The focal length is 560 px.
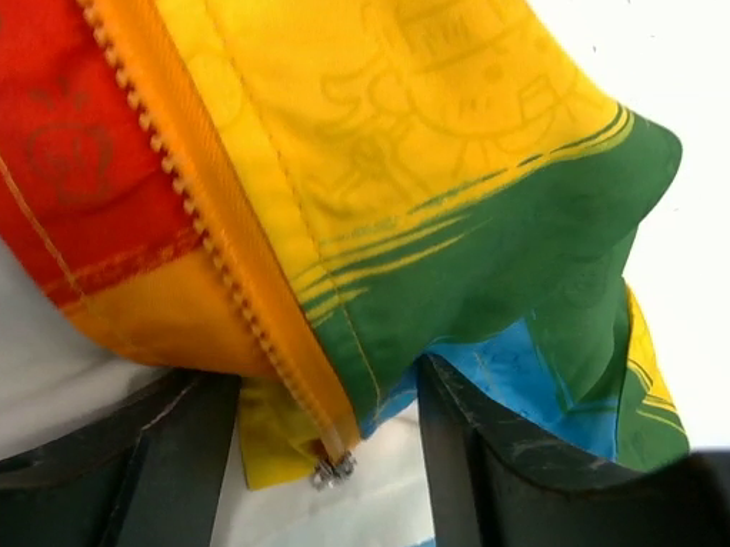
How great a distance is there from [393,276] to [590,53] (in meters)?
0.172

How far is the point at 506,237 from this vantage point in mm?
108

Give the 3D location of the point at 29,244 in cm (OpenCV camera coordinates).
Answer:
(-5.4, -0.5, 8.8)

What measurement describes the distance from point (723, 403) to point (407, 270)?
0.954 ft

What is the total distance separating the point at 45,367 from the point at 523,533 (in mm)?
107

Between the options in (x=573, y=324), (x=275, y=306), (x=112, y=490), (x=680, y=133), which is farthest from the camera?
(x=680, y=133)

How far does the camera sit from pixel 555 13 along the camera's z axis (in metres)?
0.212

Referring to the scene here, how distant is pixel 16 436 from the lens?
0.119 meters

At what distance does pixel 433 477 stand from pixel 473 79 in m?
0.084

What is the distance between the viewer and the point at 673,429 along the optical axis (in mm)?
207

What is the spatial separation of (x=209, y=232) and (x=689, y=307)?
0.269 meters

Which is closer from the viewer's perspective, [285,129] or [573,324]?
[285,129]

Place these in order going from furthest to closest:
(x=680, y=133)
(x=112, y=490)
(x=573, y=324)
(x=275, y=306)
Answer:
(x=680, y=133) → (x=573, y=324) → (x=275, y=306) → (x=112, y=490)

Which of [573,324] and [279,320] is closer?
[279,320]

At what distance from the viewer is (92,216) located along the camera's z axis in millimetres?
86

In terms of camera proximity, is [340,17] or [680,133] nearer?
[340,17]

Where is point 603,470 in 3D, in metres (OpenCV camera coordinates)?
(0.031, 0.025, 0.072)

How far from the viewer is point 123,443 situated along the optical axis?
84mm

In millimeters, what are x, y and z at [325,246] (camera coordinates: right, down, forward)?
(-7, -4, 94)

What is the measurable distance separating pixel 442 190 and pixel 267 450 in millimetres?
95

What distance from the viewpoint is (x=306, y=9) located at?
0.288 ft

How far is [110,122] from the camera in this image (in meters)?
0.082

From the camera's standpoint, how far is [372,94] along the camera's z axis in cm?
9.1
